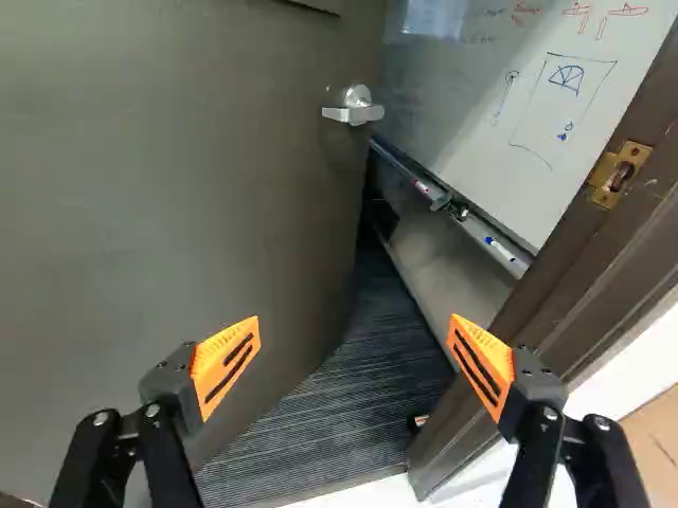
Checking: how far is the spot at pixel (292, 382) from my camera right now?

Estimated at 102.2 centimetres.

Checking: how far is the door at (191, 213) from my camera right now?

Estimated at 43.4 centimetres.

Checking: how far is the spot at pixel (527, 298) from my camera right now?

Estimated at 38.3 centimetres.

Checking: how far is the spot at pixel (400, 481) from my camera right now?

Estimated at 84.3 centimetres.

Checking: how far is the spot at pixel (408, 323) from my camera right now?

Estimated at 138.3 centimetres.

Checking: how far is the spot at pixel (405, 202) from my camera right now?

Estimated at 178.4 centimetres.

